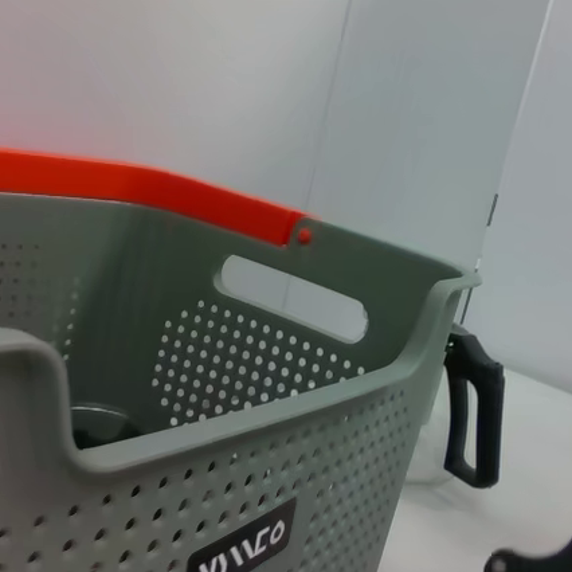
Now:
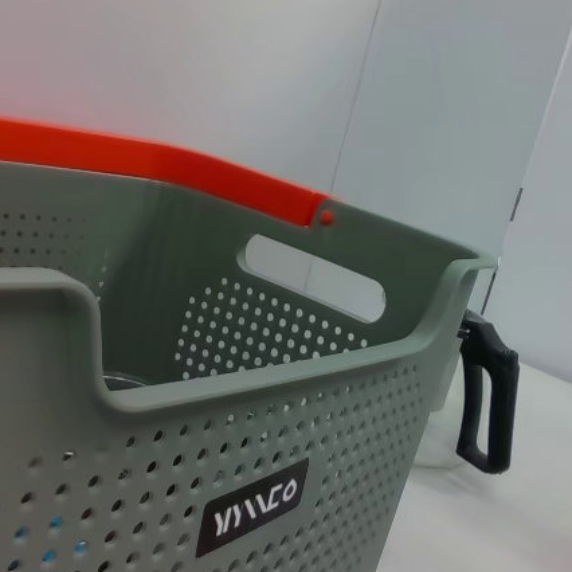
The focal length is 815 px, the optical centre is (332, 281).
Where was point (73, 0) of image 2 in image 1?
[33, 21]
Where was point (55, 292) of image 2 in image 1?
[17, 354]
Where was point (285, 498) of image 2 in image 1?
[272, 541]
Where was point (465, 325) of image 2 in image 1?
[449, 340]
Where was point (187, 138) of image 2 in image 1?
[157, 158]
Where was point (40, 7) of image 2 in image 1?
out of view
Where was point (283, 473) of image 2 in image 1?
[270, 515]
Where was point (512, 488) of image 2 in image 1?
[499, 499]
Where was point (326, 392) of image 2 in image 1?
[312, 428]
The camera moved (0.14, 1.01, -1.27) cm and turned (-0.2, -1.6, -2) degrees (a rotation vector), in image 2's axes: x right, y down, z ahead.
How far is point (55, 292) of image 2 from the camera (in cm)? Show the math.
Same point in image 1: (17, 354)
Lens distortion: small
Corrected for the turn = (17, 354) rotated by (0.2, 1.6, 2) degrees = (41, 340)
Parallax in y = 340 − 292 = 48 px
Pixels from centre = 340 − 281 = 59 px
Depth = (focal length × move down − pixels from centre × move ahead) ÷ parallax = (815 × 1.01 − 59 × (-1.27)) ÷ 48 = (823.15 − (-74.93)) ÷ 48 = 898.08 ÷ 48 = 18.7 cm
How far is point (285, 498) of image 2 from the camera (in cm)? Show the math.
Same point in image 1: (272, 541)
Lens distortion: small
Corrected for the turn = (272, 541) rotated by (0.2, 1.6, 2) degrees = (286, 536)
Parallax in y = 536 − 498 = 38 px
Pixels from centre = 536 − 281 = 255 px
Depth = (focal length × move down − pixels from centre × move ahead) ÷ parallax = (815 × 1.01 − 255 × (-1.27)) ÷ 38 = (823.15 − (-323.85)) ÷ 38 = 1147 ÷ 38 = 30.2 cm
